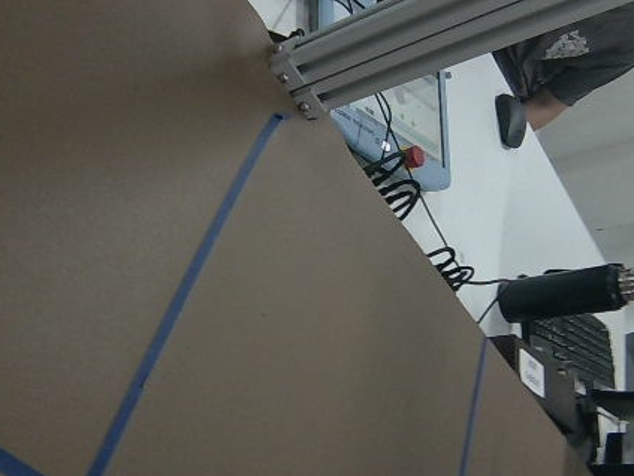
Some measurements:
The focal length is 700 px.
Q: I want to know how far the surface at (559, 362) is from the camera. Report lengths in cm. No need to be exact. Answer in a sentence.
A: The surface at (559, 362) lies at roughly 116 cm from the camera.
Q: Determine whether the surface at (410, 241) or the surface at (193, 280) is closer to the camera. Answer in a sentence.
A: Between the surface at (410, 241) and the surface at (193, 280), the one closer to the camera is the surface at (193, 280).
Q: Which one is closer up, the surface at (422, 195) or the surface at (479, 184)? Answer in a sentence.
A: Of the surface at (422, 195) and the surface at (479, 184), nearest the camera position is the surface at (422, 195).
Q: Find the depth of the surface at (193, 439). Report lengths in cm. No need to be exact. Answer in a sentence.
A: The surface at (193, 439) is at a depth of 46 cm.
